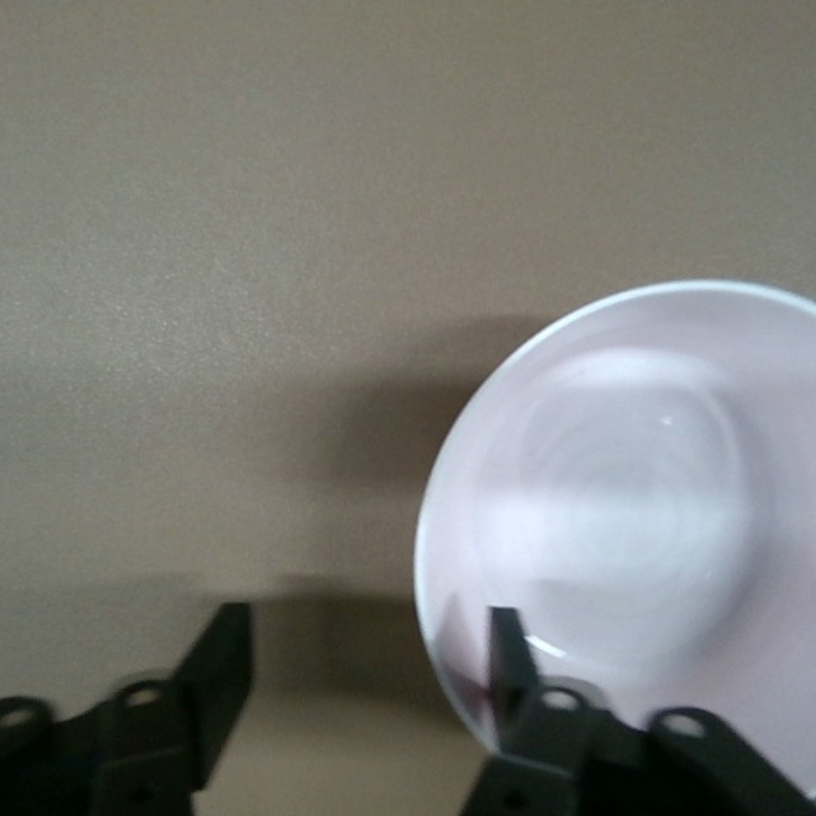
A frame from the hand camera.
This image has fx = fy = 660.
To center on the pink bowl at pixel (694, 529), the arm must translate right.
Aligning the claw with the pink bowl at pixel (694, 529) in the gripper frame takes 8.8 cm right and 2.9 cm up.
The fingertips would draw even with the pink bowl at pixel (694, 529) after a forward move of 1.9 cm.
